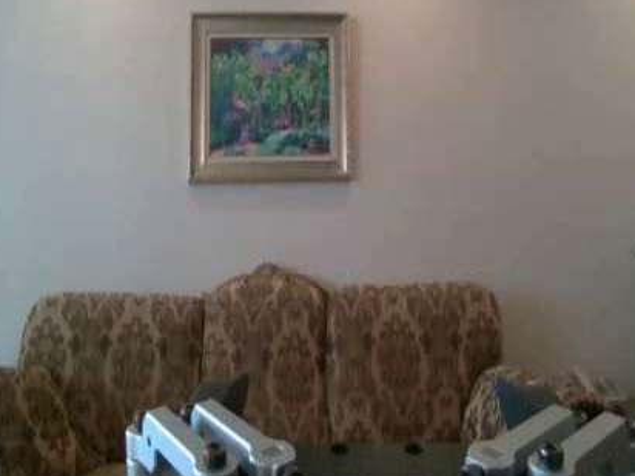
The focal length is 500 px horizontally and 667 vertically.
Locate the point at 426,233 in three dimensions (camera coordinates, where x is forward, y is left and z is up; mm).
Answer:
(2456, -538, 18)

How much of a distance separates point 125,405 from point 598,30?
2.642 meters

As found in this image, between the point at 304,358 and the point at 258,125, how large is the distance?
0.919 m

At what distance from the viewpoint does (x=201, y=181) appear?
246.2cm

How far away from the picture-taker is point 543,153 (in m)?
2.490

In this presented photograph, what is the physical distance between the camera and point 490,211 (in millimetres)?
2464

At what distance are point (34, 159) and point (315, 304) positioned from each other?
1471 millimetres

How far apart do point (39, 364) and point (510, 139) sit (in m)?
2.266

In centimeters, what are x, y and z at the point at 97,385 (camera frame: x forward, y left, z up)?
(202.6, 86.7, -43.8)

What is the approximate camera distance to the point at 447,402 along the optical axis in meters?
2.008

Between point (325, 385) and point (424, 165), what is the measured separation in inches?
38.52

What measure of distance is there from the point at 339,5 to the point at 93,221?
4.761ft

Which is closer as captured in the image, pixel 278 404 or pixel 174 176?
pixel 278 404

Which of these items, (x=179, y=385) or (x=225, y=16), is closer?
(x=179, y=385)

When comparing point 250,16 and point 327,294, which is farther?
point 250,16

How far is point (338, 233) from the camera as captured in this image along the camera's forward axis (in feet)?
8.051

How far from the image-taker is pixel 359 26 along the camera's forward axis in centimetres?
253.0

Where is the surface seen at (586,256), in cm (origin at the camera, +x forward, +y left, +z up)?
(244.7, -134.8, -6.9)

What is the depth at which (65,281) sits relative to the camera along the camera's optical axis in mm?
2413

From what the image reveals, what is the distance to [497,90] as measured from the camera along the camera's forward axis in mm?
2510

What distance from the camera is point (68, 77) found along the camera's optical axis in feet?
8.185
